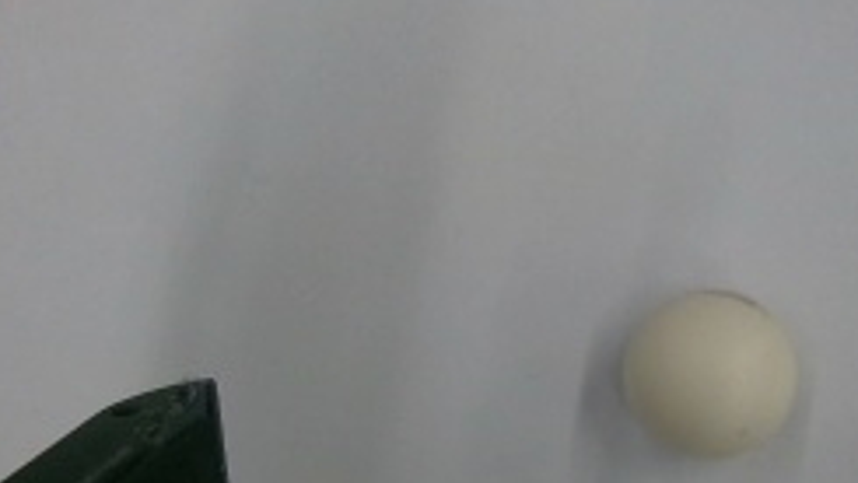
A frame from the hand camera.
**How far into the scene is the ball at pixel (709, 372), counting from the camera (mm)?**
160 millimeters

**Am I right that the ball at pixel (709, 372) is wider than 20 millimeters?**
yes

